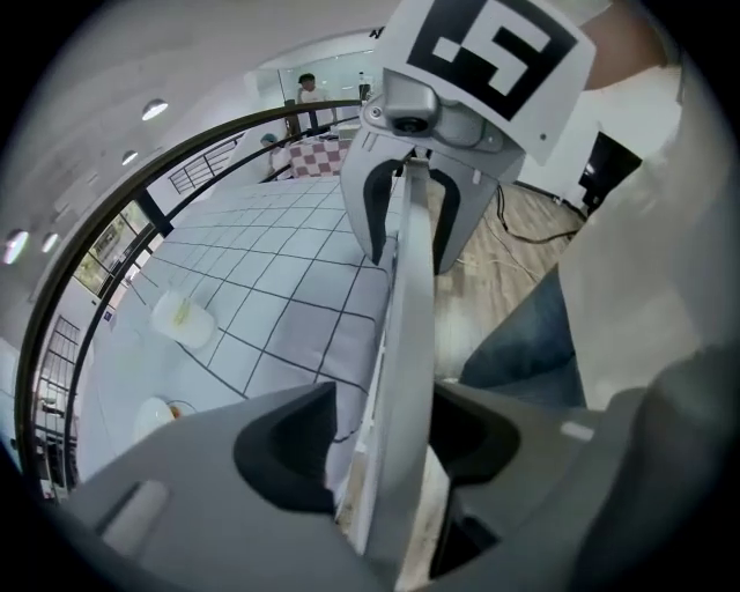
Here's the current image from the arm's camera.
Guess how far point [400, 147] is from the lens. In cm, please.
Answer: 8.8
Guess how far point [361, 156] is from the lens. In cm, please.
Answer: 9.7
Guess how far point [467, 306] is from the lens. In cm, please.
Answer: 98.1
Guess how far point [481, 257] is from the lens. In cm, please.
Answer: 120.2
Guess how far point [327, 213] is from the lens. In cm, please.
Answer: 29.4
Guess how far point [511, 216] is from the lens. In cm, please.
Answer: 154.4
